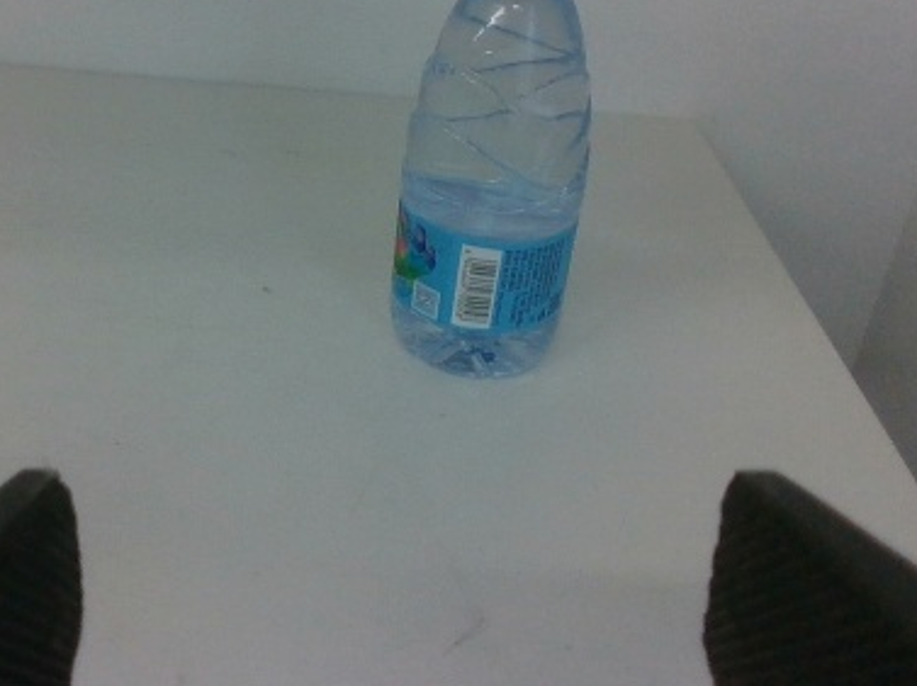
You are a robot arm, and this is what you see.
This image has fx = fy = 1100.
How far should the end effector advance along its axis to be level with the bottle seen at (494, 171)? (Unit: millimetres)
Roughly 260 mm.
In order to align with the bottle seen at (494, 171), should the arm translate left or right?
Right.
